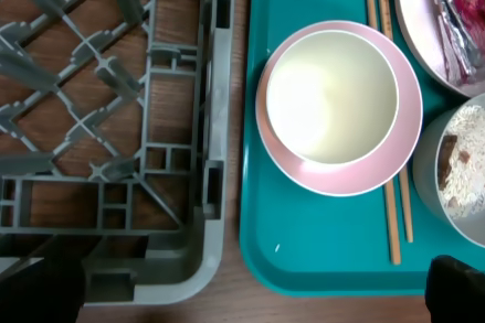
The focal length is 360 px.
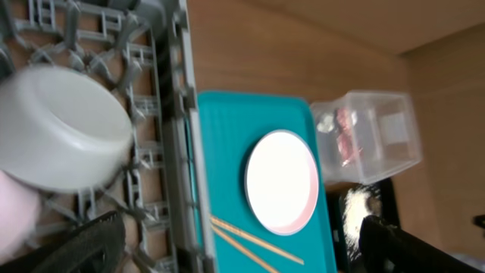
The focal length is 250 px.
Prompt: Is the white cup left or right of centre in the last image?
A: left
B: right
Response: A

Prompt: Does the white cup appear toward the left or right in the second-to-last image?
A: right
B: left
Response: A

